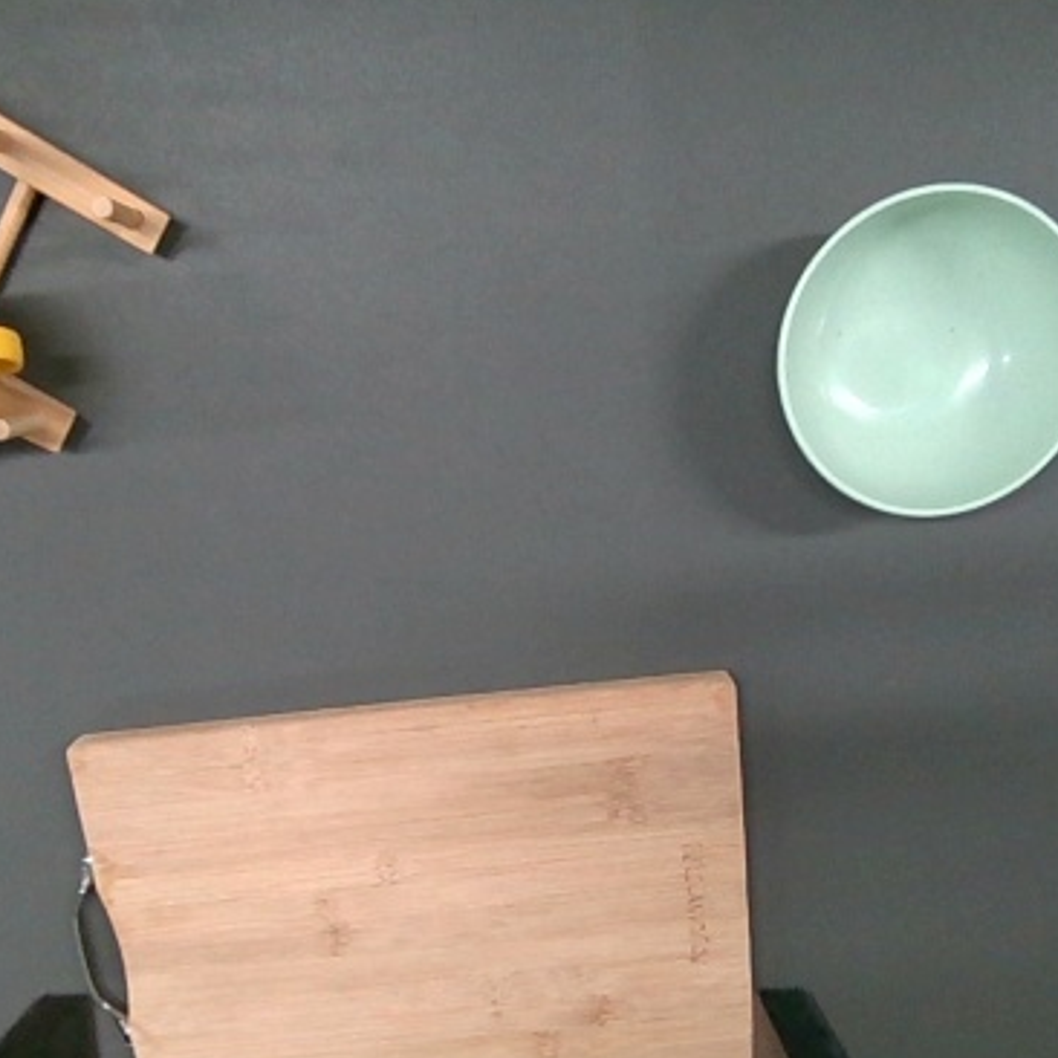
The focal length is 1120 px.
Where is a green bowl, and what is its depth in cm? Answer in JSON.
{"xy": [938, 359], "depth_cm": 50.4}
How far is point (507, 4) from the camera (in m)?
0.479
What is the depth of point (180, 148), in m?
0.493
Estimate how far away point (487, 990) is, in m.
0.587
